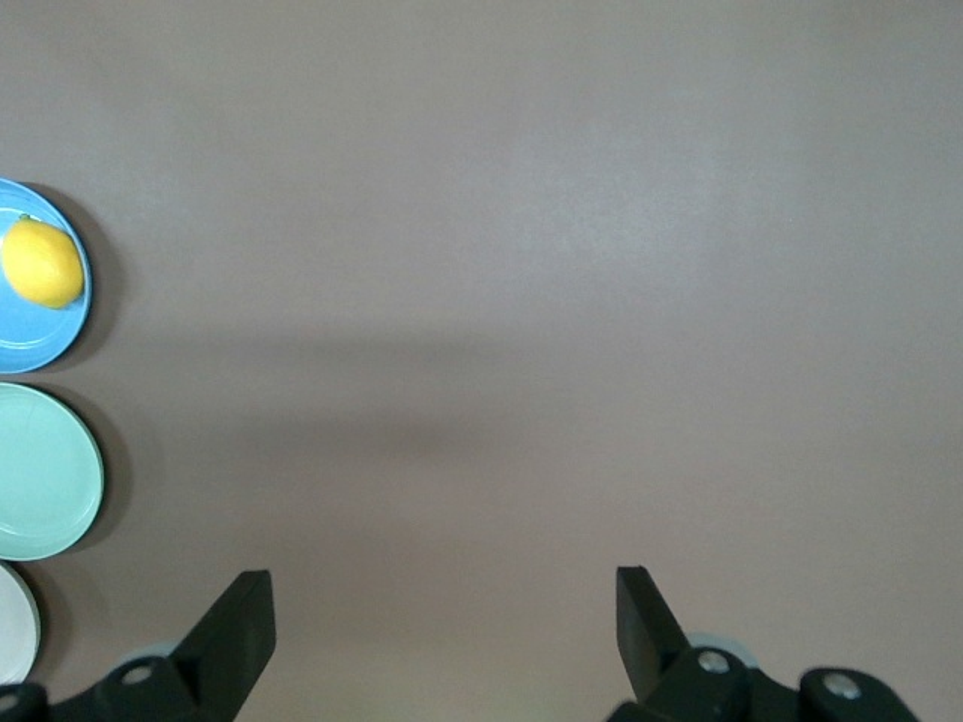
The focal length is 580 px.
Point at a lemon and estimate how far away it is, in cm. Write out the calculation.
Position in the image: (41, 259)
Endpoints: (30, 299), (56, 227)
Apparent size = √((56 − 30)² + (299 − 227)²) = 77 px
Physical size ≈ 7.5 cm
Distance from the camera = focal length × physical size ÷ apparent size = 580 × 7.5 ÷ 77 = 56.5 cm
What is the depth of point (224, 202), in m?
0.582
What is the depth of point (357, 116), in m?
0.561
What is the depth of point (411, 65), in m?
0.551
